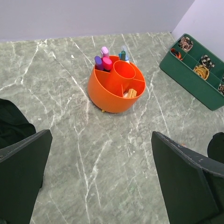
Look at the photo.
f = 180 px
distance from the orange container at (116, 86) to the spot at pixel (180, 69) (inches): 13
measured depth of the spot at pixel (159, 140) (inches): 5
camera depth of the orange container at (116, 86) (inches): 19
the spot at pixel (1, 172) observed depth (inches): 3
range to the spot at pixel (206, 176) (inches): 3
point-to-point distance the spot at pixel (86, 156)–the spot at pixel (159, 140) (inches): 13
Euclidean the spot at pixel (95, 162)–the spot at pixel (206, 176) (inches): 15
